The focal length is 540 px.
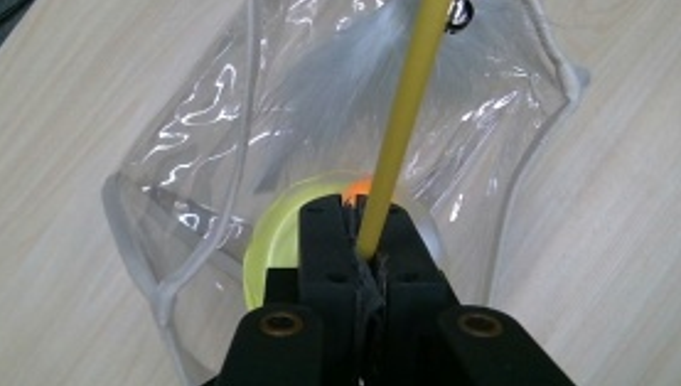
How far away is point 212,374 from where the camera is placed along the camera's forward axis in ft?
1.22

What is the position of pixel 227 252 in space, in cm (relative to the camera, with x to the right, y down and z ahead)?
(-8.2, 4.3, 38.1)

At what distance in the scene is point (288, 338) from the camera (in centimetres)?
7.1

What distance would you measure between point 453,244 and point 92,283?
26.4cm

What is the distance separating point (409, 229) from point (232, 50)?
0.32 meters

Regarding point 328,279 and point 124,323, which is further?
point 124,323

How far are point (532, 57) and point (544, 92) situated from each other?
0.03 m

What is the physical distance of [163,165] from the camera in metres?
0.39

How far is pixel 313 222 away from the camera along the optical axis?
12.4 cm

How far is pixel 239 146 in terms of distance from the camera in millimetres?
387

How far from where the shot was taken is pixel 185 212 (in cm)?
38.2

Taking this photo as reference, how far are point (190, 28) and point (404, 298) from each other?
36.4 cm

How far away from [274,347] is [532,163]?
356 millimetres

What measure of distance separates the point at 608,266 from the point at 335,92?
0.750 feet

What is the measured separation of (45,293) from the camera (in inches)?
14.84

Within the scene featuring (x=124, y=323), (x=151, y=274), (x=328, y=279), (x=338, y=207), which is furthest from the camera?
(x=124, y=323)

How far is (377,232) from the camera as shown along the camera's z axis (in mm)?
104

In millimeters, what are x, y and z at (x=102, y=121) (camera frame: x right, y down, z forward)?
(-179, -54, 390)

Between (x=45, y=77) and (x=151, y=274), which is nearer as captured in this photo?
(x=151, y=274)

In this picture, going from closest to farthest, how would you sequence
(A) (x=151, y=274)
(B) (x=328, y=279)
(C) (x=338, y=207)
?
(B) (x=328, y=279) < (C) (x=338, y=207) < (A) (x=151, y=274)

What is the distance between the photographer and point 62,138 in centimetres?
38.8

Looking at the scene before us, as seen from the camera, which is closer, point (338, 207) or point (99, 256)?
point (338, 207)

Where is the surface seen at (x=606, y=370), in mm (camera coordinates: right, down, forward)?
(184, 124, 379)
